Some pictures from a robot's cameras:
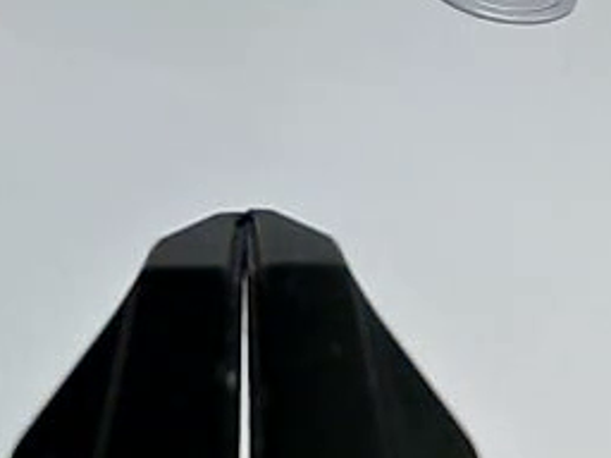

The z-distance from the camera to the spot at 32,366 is 14.0 cm.
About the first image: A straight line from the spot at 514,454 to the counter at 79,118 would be 13.3 cm long.
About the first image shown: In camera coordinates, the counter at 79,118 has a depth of 19.2 cm.
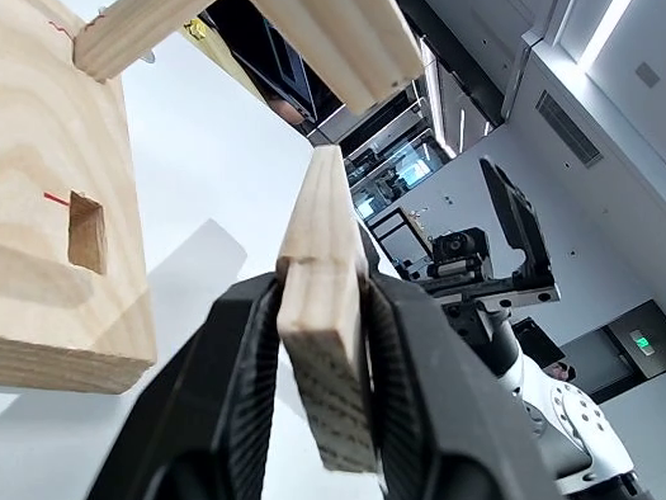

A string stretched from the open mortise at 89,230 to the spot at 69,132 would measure 5.2 cm.
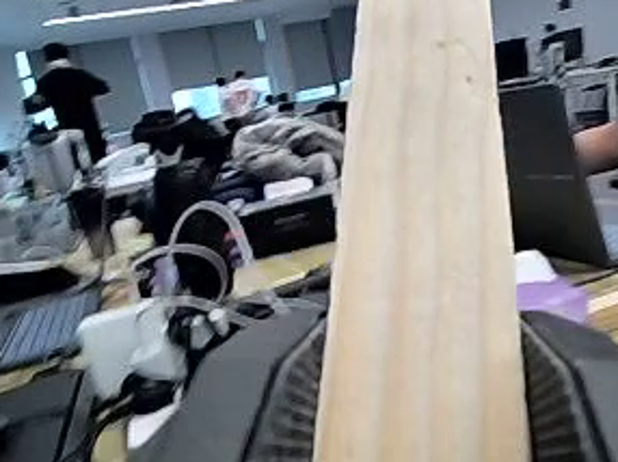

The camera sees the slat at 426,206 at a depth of 10.4 cm.
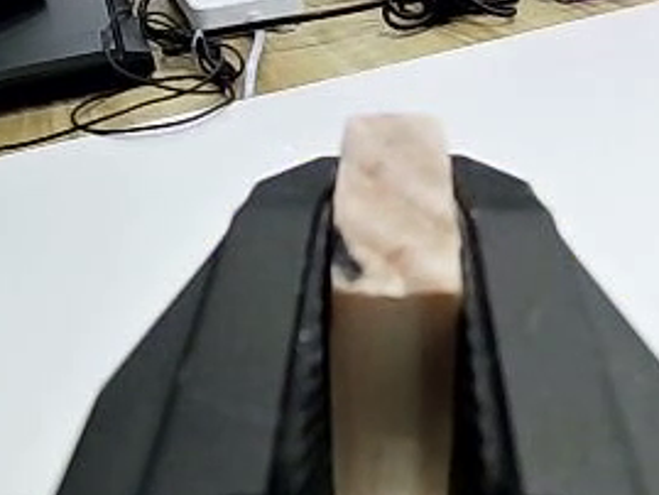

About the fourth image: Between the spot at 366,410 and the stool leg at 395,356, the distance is 0.8 cm.
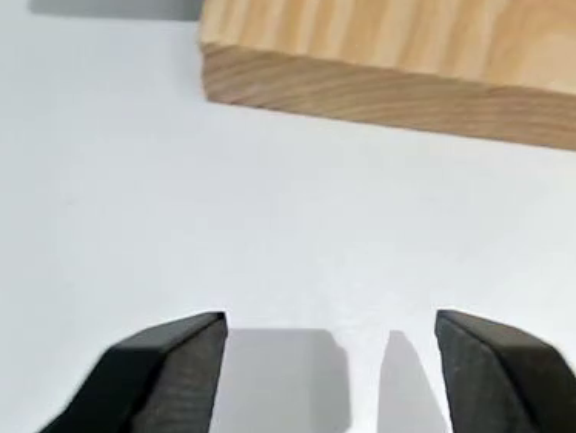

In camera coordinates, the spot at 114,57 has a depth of 17.1 cm.
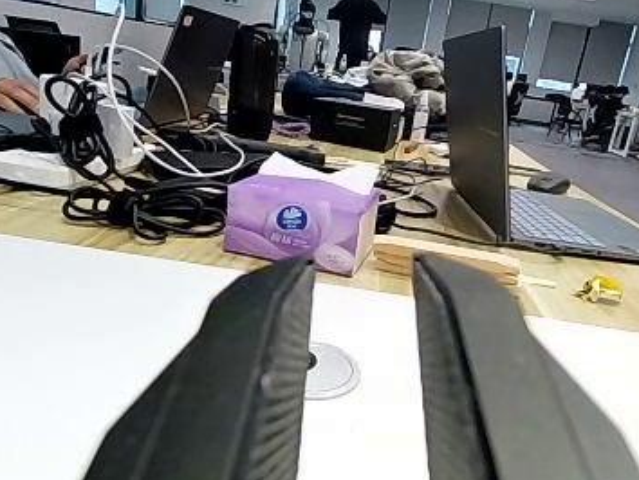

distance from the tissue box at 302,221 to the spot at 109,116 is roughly 29.5 cm
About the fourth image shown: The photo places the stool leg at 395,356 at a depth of 7.3 cm.
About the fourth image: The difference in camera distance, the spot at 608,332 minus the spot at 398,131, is -2.6 cm.
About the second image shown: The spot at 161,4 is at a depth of 19.4 cm.
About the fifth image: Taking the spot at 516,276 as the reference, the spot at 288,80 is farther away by 2.1 cm.
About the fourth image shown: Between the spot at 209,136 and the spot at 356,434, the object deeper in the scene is the spot at 209,136.
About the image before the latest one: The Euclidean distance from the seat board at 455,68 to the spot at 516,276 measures 6.3 cm.
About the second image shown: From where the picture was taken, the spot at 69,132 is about 17.1 cm away.
